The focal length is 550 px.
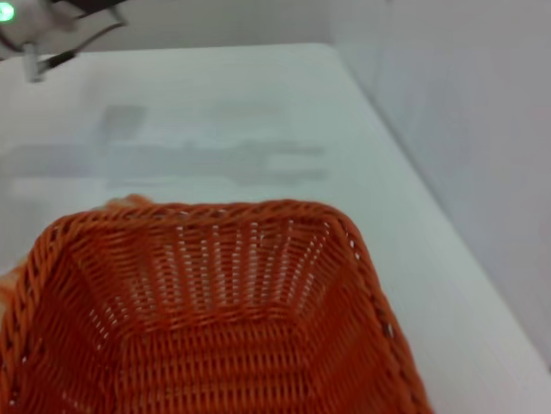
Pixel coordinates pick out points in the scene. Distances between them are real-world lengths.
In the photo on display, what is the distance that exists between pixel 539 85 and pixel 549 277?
0.142 metres

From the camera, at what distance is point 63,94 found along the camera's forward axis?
77.1cm

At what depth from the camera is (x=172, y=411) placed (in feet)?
1.258

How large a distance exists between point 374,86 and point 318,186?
7.93 inches

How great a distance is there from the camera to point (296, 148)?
67.0 cm

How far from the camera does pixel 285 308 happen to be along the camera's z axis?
1.485 feet

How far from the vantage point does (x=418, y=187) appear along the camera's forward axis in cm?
59.8

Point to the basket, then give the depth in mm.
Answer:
(199, 211), 411 mm

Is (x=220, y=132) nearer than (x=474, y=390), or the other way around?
(x=474, y=390)

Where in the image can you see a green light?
(4, 13)

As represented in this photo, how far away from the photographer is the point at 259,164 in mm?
646

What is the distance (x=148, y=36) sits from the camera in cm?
97.9

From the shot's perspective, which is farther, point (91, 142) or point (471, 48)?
point (91, 142)

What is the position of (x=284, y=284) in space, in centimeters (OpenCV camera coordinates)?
(0.8, 6.3, 44.7)

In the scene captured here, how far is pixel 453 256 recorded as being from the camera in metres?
0.519

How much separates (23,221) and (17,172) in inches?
3.70

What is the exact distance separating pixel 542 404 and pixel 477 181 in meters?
0.192

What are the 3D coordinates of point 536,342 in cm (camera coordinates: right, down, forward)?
(20.5, 10.6, 42.8)
